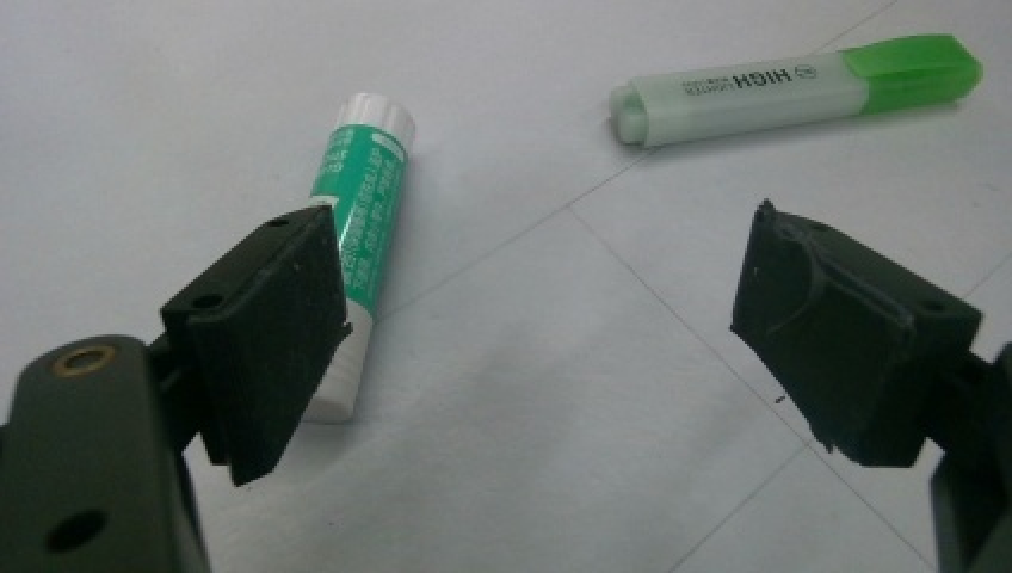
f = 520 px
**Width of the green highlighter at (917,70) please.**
0.8 inches

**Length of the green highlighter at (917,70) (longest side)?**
4.8 inches

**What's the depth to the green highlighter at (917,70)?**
6.6 inches

